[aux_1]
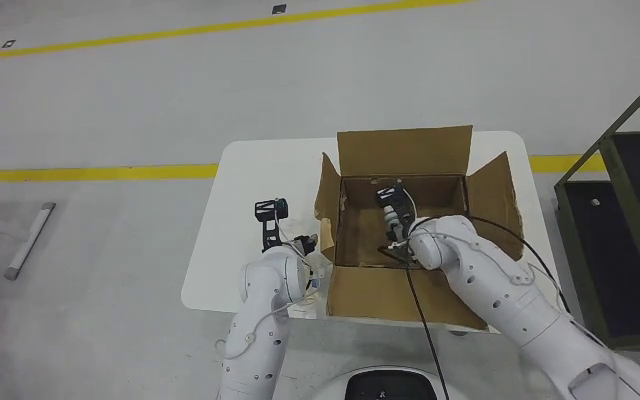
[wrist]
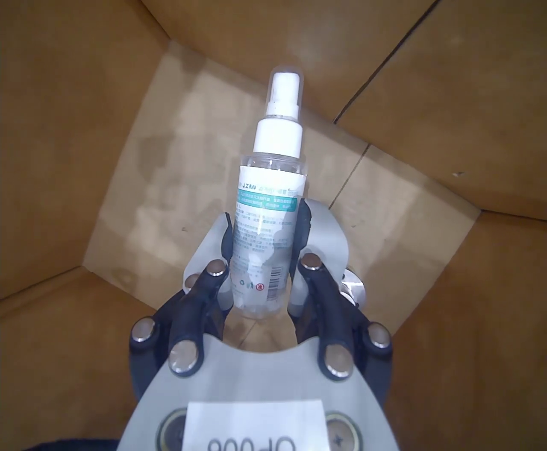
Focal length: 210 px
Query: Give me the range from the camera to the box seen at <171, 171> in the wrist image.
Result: 168 mm.
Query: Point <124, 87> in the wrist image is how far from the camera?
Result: 142 mm.
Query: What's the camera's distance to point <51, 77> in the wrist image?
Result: 96 mm.
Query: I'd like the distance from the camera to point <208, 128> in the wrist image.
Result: 160 mm.
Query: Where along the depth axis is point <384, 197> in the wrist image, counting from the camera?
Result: 159 mm.
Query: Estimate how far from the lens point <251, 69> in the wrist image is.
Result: 139 mm.
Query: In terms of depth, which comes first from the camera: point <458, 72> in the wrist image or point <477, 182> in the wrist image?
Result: Point <458, 72> in the wrist image.
